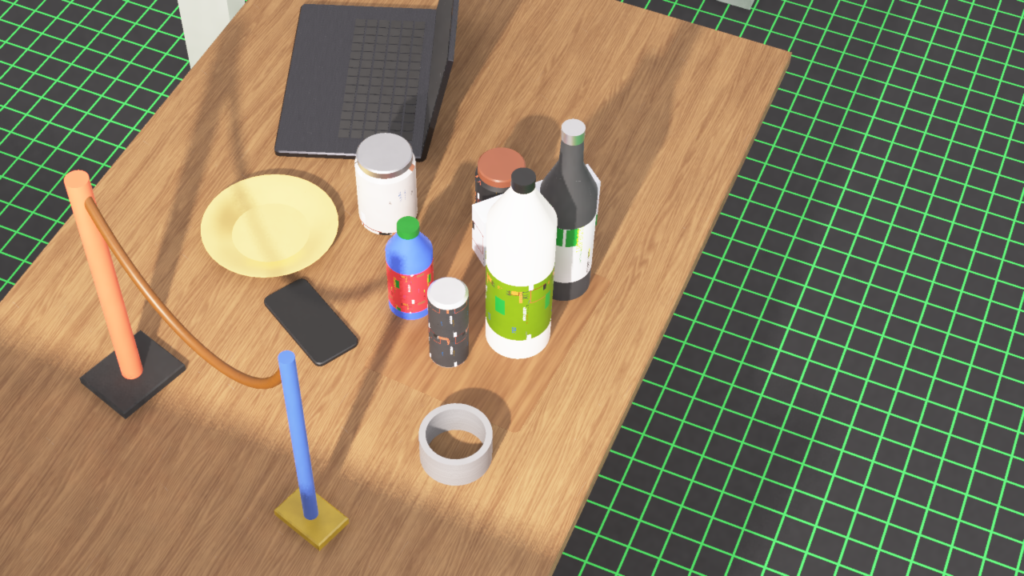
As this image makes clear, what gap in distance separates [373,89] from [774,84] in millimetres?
625

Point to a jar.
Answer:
(386, 182)

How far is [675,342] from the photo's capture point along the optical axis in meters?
3.05

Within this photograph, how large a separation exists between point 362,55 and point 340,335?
546 mm

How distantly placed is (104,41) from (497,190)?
5.625ft

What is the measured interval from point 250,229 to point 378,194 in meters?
0.21

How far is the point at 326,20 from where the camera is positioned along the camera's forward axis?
8.169 feet

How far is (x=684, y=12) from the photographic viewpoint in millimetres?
3656

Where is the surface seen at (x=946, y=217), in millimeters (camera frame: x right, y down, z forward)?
(910, -148, 3268)

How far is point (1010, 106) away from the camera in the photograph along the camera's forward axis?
11.415ft

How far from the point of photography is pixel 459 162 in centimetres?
231.8

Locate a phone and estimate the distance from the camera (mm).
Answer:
(310,322), 2113 mm

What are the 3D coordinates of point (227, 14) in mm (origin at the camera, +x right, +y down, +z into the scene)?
(-599, -577, 3283)

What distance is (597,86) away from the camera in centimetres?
242.4

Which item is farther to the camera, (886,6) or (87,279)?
(886,6)

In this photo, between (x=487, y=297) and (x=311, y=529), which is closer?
(x=311, y=529)

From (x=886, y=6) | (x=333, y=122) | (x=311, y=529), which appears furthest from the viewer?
(x=886, y=6)

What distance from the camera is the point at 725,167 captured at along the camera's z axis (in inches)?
91.38

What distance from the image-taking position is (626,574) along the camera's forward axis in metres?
2.73
